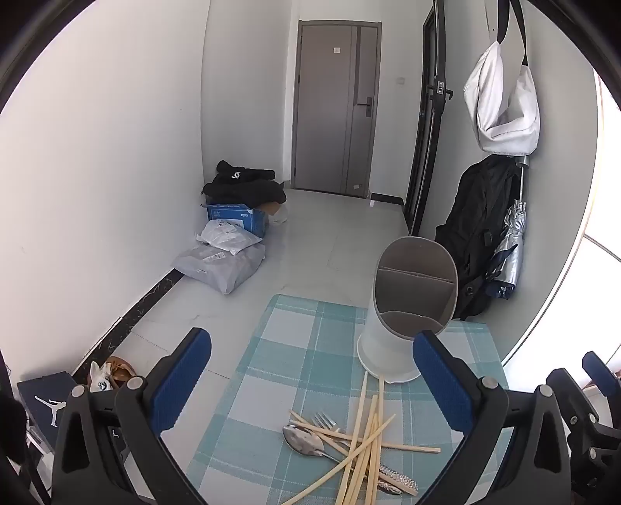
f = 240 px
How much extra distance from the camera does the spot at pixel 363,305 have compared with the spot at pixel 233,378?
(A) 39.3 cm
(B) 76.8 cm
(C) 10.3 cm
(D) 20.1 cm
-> (B) 76.8 cm
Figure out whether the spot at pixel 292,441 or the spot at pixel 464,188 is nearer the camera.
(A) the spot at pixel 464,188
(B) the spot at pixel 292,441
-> (B) the spot at pixel 292,441
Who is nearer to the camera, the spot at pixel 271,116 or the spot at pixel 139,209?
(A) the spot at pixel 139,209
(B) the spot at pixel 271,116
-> (A) the spot at pixel 139,209
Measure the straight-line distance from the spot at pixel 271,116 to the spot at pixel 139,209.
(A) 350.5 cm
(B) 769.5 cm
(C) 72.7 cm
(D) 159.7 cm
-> (D) 159.7 cm
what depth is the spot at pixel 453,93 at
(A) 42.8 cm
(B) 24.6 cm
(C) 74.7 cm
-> (C) 74.7 cm
